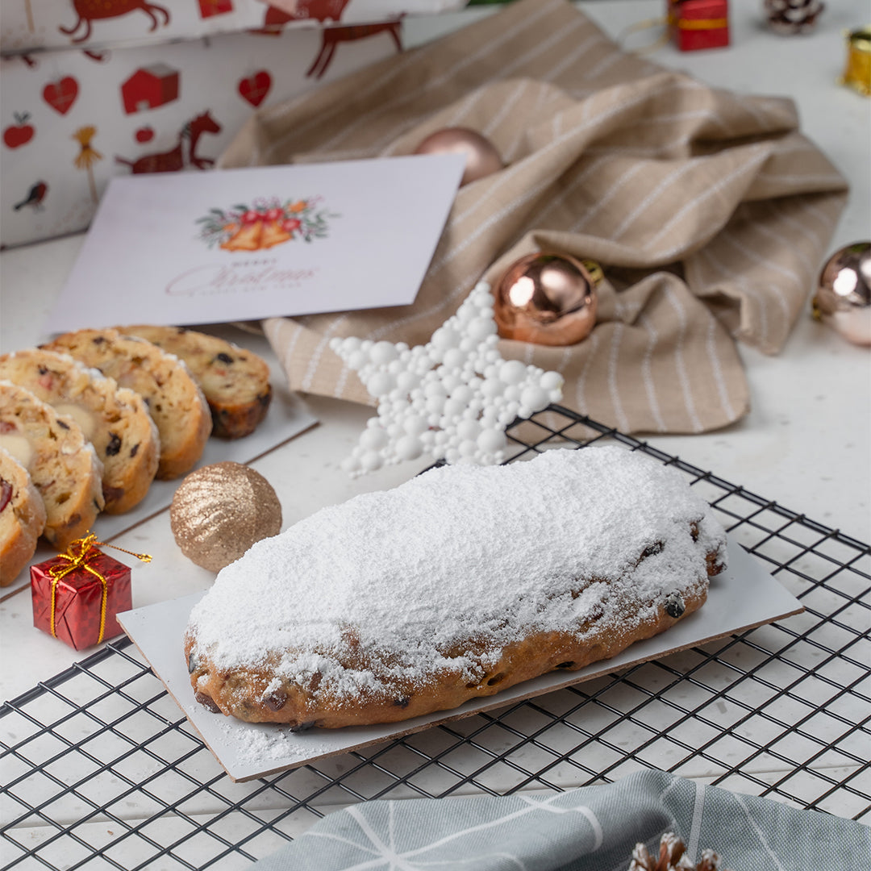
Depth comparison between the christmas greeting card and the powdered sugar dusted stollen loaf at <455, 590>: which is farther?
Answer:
christmas greeting card
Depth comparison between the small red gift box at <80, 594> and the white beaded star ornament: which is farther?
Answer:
white beaded star ornament
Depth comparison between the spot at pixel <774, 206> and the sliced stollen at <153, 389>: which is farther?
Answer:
spot at pixel <774, 206>
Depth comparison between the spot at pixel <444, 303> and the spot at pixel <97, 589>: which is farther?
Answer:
spot at pixel <444, 303>
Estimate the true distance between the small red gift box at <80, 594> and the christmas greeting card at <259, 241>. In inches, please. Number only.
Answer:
9.8
